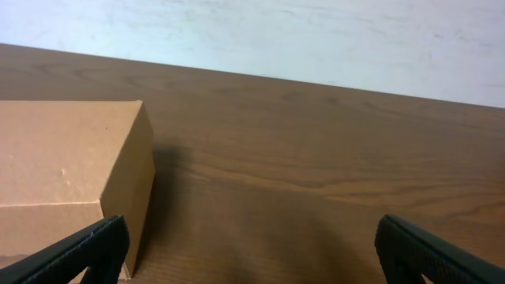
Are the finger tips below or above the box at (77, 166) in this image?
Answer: Below
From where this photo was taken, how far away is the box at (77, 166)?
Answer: Around 17.5 cm
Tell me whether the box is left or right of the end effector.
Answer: Left
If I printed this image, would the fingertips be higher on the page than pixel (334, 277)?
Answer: Yes
